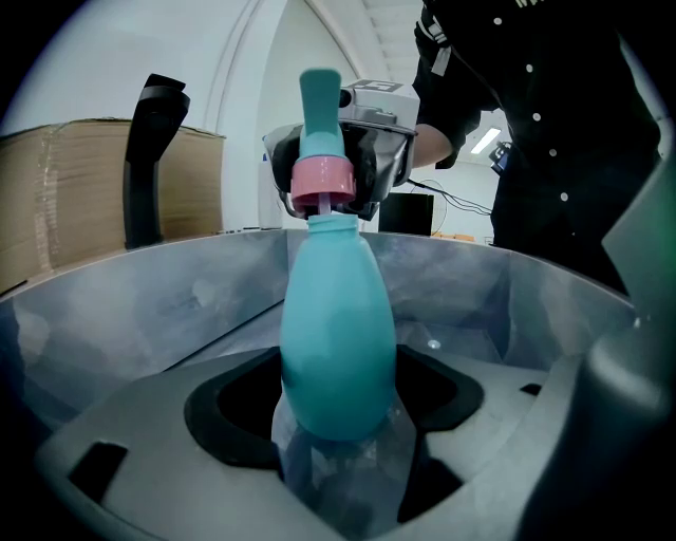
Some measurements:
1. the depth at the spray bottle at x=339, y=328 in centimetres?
The camera is 6.0 cm from the spray bottle at x=339, y=328.
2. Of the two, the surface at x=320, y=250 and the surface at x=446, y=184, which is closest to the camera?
That's the surface at x=320, y=250.
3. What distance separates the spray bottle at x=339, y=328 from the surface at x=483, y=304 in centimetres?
roughly 23.5 cm
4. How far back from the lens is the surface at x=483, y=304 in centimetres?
Roughly 17.6 cm.
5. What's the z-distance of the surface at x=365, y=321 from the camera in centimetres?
It's roughly 6.2 cm from the lens.
